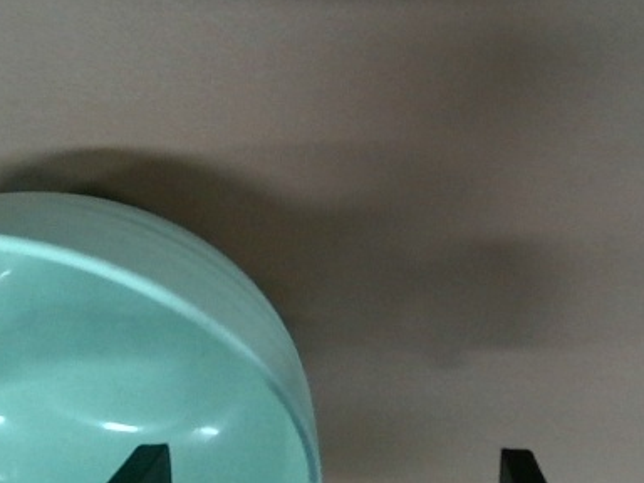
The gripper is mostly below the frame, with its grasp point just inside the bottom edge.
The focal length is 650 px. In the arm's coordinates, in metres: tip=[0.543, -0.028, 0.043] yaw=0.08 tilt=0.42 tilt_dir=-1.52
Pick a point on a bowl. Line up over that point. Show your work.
Bowl: pixel (34, 336)
Spot straight below the gripper: (349, 337)
Gap right in the picture ~ -0.096 m
Gap up in the picture ~ 0.008 m
Picture right, in the arm's axes = (cos(yaw), sin(yaw)) = (cos(0.08), sin(0.08)) = (0.997, 0.080)
Picture up, in the arm's axes = (-sin(yaw), cos(yaw)) = (-0.080, 0.997)
Move = gap right * picture right + gap up * picture up = -0.096 * (0.997, 0.080) + 0.008 * (-0.080, 0.997) = (-0.096, 0.000) m
Target = tip + move = (0.543, -0.028) + (-0.096, 0.000) = (0.447, -0.028) m
Length of the move = sqrt((-0.096)**2 + 0.000**2) = 0.096 m
Lined up before moving (within 0.02 m)? 0.096 >= 0.02, so no
